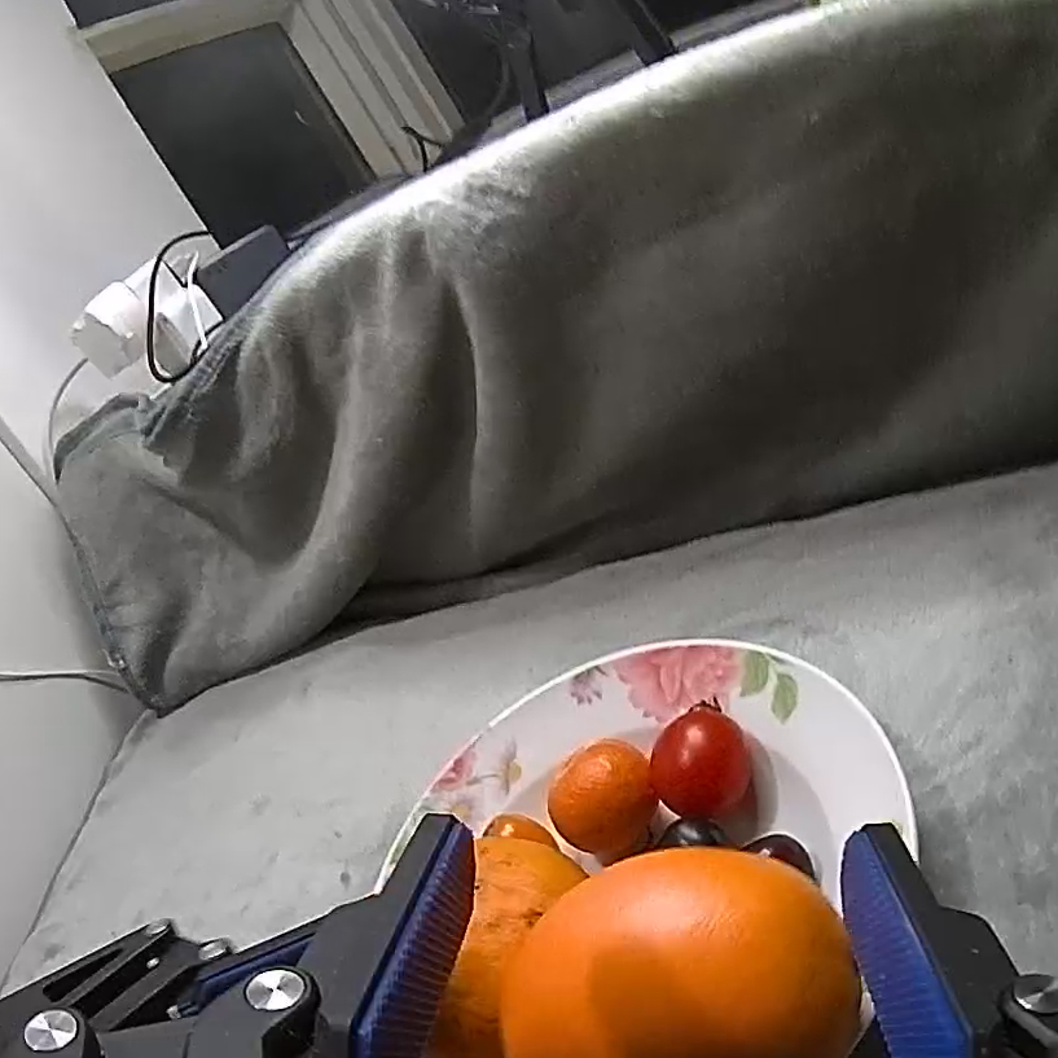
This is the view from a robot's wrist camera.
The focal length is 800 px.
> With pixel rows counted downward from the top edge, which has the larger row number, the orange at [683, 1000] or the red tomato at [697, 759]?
The orange.
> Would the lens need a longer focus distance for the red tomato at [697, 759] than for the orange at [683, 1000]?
Yes.
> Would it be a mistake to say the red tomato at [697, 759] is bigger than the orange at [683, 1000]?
Yes.
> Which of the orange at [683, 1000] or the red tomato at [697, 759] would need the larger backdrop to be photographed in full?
The orange.
